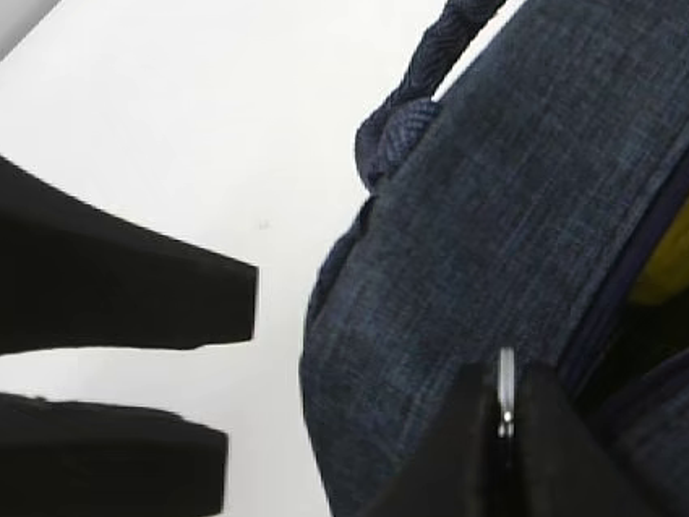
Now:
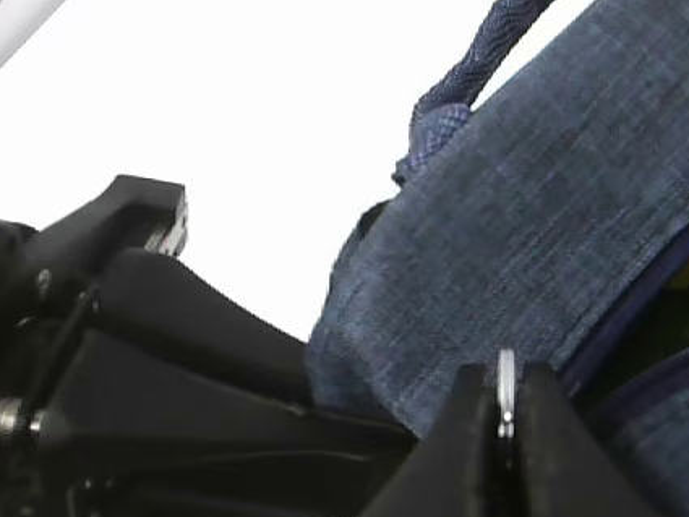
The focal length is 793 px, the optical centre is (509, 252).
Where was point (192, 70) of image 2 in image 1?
[192, 65]
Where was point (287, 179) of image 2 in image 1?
[287, 174]
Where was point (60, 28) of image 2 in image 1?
[61, 22]
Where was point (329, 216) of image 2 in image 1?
[329, 211]
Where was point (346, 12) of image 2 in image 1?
[347, 7]
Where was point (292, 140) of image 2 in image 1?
[292, 135]
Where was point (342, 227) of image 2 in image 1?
[342, 223]
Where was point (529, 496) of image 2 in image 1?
on the gripper
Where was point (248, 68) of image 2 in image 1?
[249, 64]
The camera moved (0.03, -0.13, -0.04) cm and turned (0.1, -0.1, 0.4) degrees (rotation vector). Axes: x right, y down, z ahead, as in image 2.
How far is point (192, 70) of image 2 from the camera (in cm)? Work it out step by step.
Match in image 1: (192, 65)
Lens distortion: small
Corrected for the turn = (192, 65) rotated by (-0.1, 0.1, -0.4) degrees = (192, 69)
Disparity in y = 69 - 70 = -1 px, too small to triangulate
Estimated depth: about 58.8 cm
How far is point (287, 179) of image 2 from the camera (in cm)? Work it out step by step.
Match in image 1: (287, 174)
Lens distortion: small
Corrected for the turn = (287, 174) rotated by (-0.1, 0.1, -0.4) degrees = (288, 177)
Disparity in y = 177 - 179 = -2 px, too small to triangulate
Estimated depth: about 49.0 cm
